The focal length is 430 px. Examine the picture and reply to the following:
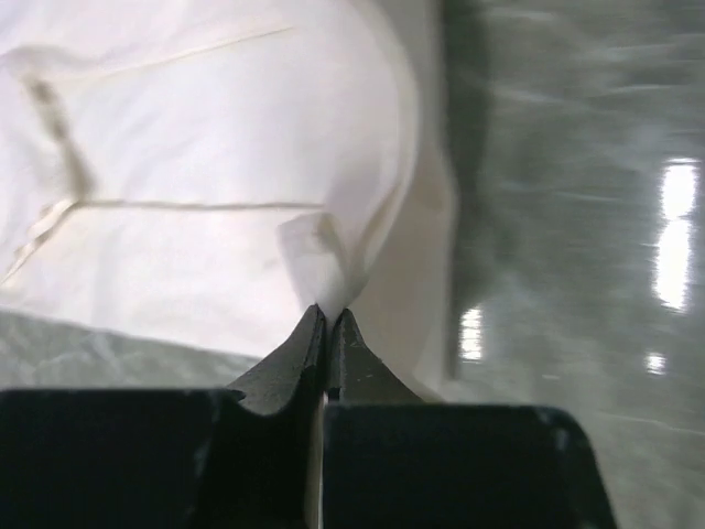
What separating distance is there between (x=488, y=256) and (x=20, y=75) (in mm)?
341

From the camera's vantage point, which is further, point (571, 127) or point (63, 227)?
point (63, 227)

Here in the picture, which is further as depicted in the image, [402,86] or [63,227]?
[63,227]

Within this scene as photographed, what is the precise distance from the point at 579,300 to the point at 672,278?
0.04m

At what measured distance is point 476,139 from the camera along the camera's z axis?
0.19m

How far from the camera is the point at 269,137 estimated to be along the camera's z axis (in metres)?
0.23

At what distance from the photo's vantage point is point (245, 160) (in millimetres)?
242

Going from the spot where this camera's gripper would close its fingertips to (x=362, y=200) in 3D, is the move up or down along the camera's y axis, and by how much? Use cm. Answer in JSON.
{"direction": "up", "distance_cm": 5.1}

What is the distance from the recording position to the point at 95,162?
295 mm

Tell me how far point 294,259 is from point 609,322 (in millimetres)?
157

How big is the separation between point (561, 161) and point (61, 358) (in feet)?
1.41

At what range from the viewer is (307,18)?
20.4 cm

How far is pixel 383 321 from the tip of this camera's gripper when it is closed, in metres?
0.06

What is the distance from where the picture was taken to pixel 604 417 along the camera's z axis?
0.20 metres

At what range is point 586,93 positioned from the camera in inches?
6.55

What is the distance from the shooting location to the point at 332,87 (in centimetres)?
20.7

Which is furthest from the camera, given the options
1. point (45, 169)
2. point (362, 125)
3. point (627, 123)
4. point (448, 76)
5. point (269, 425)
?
point (45, 169)

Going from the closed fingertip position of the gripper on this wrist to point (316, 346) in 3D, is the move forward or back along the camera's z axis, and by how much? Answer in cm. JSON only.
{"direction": "back", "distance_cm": 4.3}

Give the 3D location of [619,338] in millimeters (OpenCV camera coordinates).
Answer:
(117, 31, 186)

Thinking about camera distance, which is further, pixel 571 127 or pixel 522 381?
pixel 522 381

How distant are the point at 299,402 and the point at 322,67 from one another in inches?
7.08

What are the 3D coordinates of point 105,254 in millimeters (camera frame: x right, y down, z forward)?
(-183, -10, 318)

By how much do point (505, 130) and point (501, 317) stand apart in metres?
0.09

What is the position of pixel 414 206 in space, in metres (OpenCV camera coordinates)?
(0.029, -0.028, 0.199)

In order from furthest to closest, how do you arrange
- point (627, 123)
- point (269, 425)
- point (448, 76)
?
point (448, 76) → point (627, 123) → point (269, 425)

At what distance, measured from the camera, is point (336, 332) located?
121 millimetres

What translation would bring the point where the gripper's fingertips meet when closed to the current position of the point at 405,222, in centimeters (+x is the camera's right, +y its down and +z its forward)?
(3.1, -3.9, 5.0)
